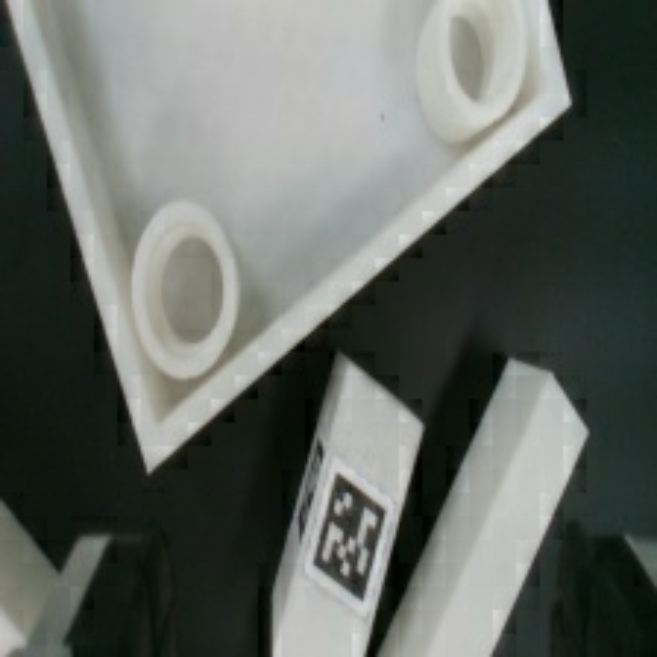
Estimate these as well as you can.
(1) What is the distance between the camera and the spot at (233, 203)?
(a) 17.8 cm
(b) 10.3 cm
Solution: (a) 17.8 cm
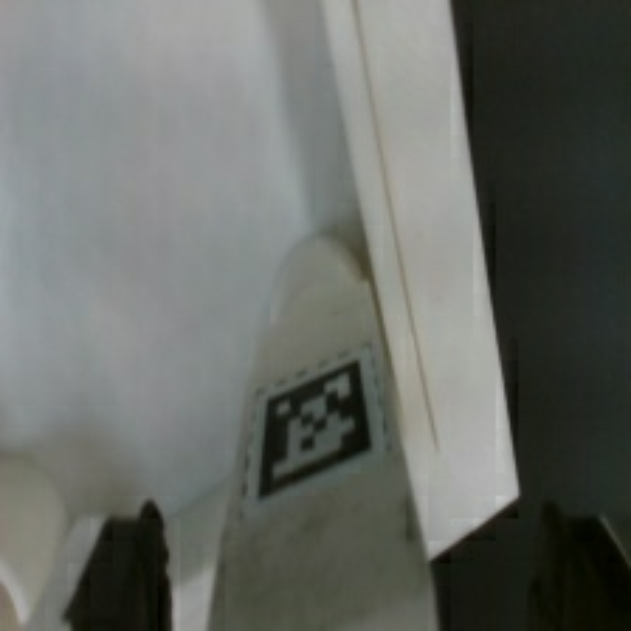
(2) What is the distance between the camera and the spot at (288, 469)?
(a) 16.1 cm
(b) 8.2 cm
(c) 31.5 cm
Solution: (b) 8.2 cm
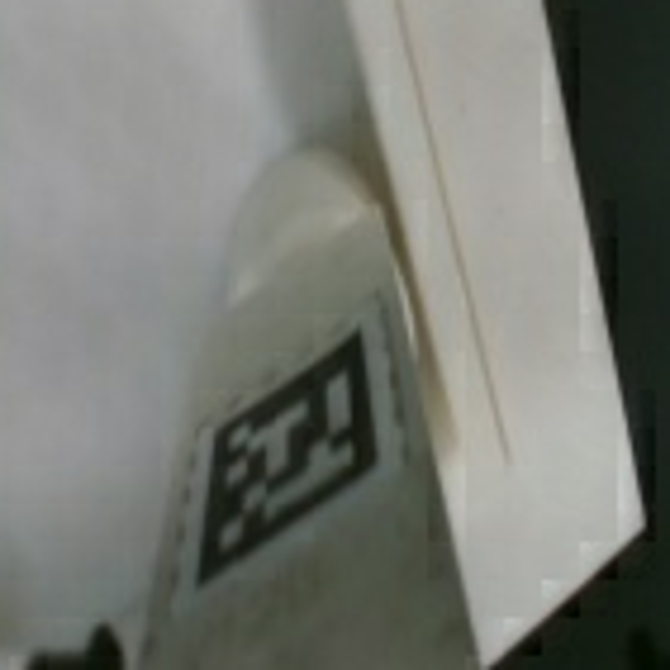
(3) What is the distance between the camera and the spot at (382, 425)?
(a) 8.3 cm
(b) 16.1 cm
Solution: (a) 8.3 cm
